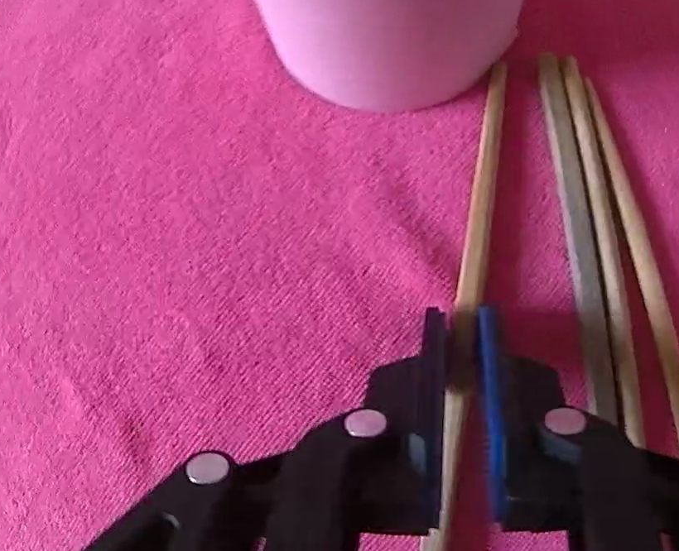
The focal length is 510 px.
> Where in the image can you see the pink cloth?
<136, 220>
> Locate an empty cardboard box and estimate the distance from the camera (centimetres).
Not in this picture
> How much distance lies between point <32, 240> and point <514, 62>, point to point, in centimetres?
16.7
